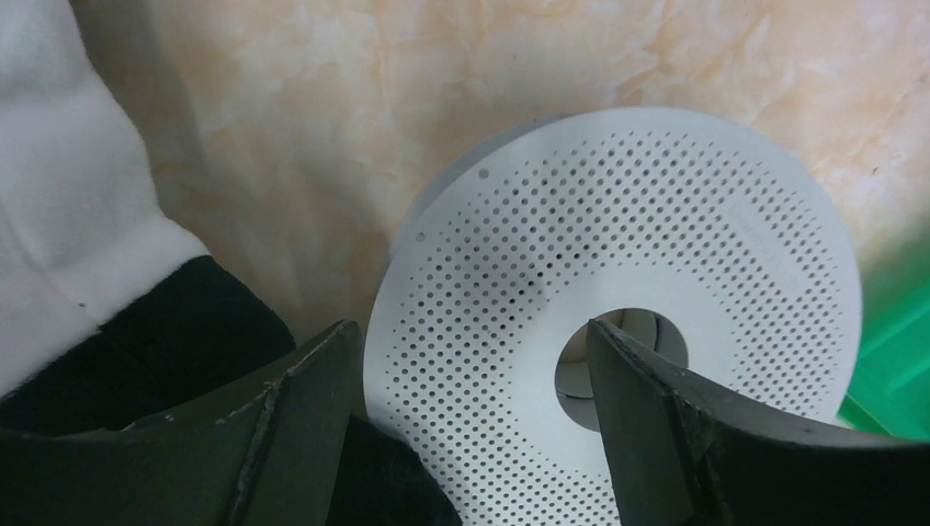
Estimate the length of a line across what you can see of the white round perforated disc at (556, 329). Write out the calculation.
Physical size ≈ 18.9 cm
Edge pixels: (372, 419), (827, 198)
Size in pixels = √((827 - 372)² + (419 - 198)²) = 506 px
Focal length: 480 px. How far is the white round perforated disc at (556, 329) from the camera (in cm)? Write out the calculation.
Distance = focal length · physical size / size in pixels = 480 · 18.9 / 506 = 17.9 cm
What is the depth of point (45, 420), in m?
0.11
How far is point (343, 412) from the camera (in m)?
0.13
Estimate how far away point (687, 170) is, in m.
0.16
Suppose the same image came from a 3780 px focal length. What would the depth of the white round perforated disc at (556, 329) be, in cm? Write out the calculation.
Distance = focal length · physical size / size in pixels = 3780 · 18.9 / 506 = 141.2 cm
